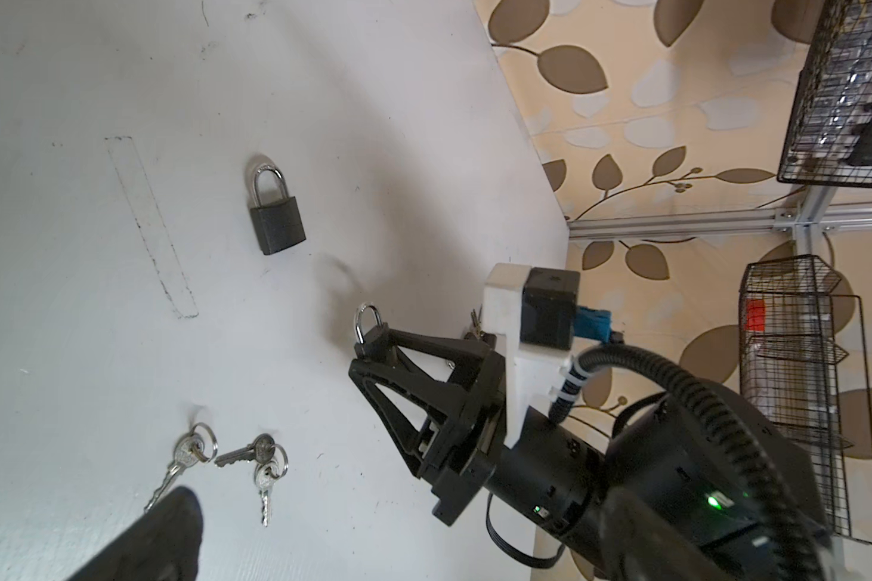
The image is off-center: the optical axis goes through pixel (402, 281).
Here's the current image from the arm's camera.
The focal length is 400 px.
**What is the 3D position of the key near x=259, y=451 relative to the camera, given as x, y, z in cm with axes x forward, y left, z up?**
[25.4, 9.2, -9.9]

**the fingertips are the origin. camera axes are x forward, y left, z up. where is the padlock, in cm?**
[15.5, 7.9, 9.0]

